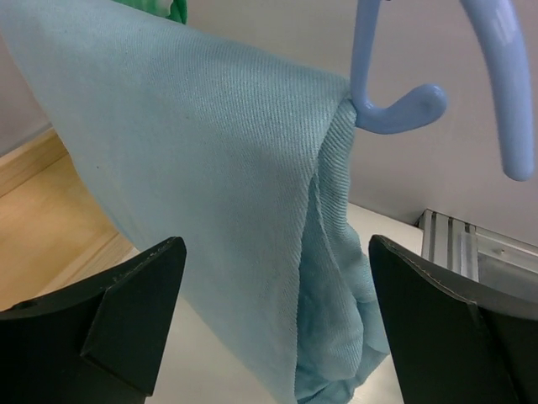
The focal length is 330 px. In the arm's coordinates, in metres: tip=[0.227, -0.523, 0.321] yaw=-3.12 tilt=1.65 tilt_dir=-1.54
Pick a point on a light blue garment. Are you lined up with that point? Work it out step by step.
Light blue garment: pixel (261, 118)
Going straight down, the gripper lands at: (275, 244)
Gap right in the image ≈ -0.012 m
Gap up in the image ≈ 0.020 m
Image right, in the arm's axes = (cos(yaw), sin(yaw)) = (cos(-3.12), sin(-3.12)) = (-1.000, -0.022)
Image up, in the arm's axes = (-sin(yaw), cos(yaw)) = (0.022, -1.000)
Move = gap right × image right + gap up × image up = -0.012 × (-1.000, -0.022) + 0.020 × (0.022, -1.000) = (0.012, -0.020) m
Goal = tip + move = (0.227, -0.523) + (0.012, -0.020) = (0.239, -0.543) m
Distance to move = √(0.012² + (-0.020)²) = 0.023 m
Lined up (within 0.02 m)? 0.023 ≥ 0.02, so no
